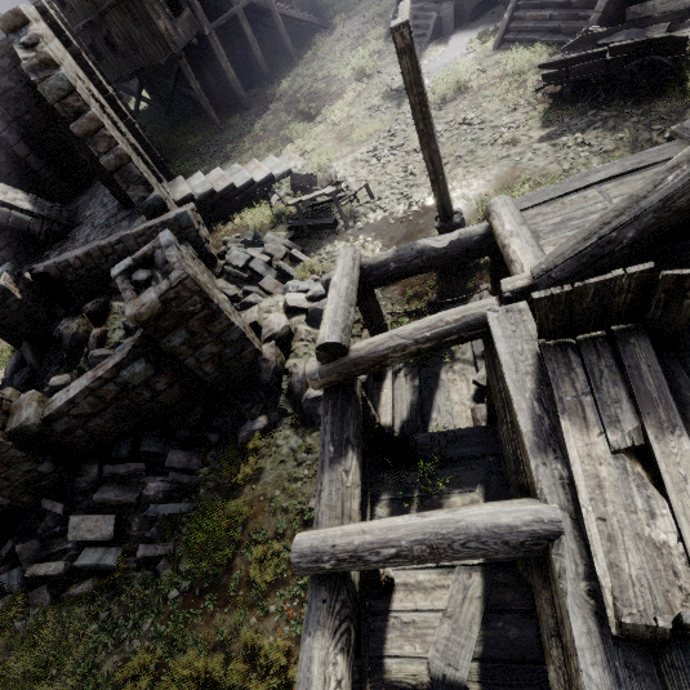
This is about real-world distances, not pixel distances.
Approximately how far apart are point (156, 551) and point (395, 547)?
19.1 feet

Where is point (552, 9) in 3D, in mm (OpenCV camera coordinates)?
(6682, -10822, 14449)

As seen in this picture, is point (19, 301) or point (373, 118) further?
point (373, 118)

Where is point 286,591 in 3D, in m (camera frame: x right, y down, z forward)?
(-0.93, 3.90, 6.25)

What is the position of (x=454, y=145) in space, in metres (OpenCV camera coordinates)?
(3.23, -5.92, 12.90)

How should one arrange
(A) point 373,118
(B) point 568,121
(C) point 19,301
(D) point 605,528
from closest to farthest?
(D) point 605,528 < (C) point 19,301 < (B) point 568,121 < (A) point 373,118

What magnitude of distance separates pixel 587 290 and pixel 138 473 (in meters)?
8.54

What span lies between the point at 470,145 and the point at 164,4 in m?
18.2

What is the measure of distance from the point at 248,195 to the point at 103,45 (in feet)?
58.6

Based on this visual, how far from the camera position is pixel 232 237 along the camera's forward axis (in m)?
14.5

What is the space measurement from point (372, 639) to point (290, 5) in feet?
103

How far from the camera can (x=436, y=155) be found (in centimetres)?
795

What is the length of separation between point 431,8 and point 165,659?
80.5ft

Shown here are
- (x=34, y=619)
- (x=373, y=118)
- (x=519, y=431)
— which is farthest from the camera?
(x=373, y=118)

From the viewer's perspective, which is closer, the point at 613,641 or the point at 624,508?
the point at 613,641

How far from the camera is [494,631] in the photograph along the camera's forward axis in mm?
5030

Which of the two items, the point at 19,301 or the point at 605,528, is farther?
the point at 19,301

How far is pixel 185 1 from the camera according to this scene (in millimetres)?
21476

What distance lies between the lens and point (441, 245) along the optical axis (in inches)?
258

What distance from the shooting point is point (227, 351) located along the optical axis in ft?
27.3

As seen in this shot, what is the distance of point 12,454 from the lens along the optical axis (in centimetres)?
742

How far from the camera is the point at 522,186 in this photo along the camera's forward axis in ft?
34.8

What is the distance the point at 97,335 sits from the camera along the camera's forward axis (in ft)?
32.8
